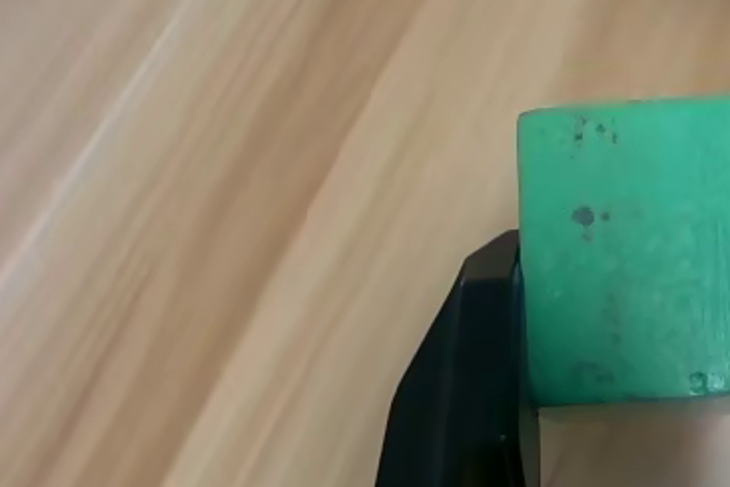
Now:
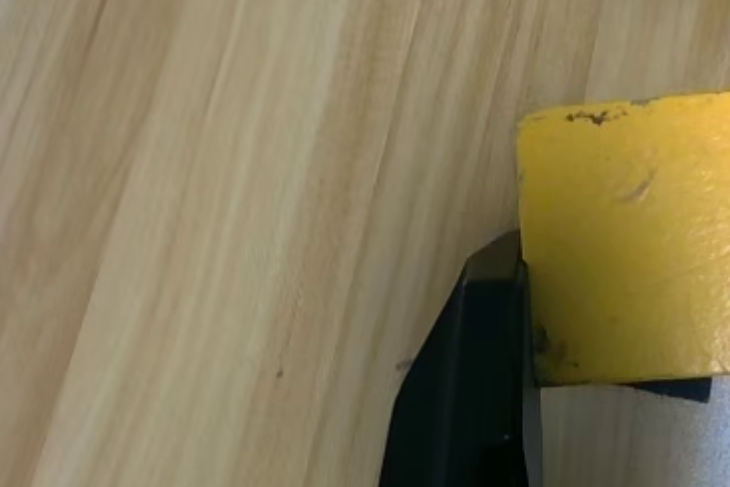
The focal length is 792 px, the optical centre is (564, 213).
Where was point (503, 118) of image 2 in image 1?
[716, 87]
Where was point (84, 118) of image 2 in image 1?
[324, 44]
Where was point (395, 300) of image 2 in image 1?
hidden
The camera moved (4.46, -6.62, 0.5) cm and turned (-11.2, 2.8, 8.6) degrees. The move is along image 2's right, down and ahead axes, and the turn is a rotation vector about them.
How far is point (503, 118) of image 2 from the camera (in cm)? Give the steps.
Match in image 1: (716, 87)
Lens distortion: small
Corrected for the turn = (716, 87) rotated by (11.2, -2.8, -8.6) degrees = (650, -97)
Disparity in y = -97 − 118 = -215 px
Pixels from centre = -97 − 213 = -310 px
Depth = (focal length × move down − pixels from centre × move ahead) ÷ disparity = (792 × (-6.62) − (-310) × 0.5) ÷ (-215) = (-5243.04 − (-155)) ÷ (-215) = -5088.04 ÷ (-215) = 23.7 cm
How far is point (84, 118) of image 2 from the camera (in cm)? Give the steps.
Match in image 1: (324, 44)
Lens distortion: small
Corrected for the turn = (324, 44) rotated by (11.2, -2.8, -8.6) degrees = (229, -86)
Disparity in y = -86 − 118 = -204 px
Pixels from centre = -86 − 213 = -299 px
Depth = (focal length × move down − pixels from centre × move ahead) ÷ disparity = (792 × (-6.62) − (-299) × 0.5) ÷ (-204) = (-5243.04 − (-149.5)) ÷ (-204) = -5093.54 ÷ (-204) = 25.0 cm
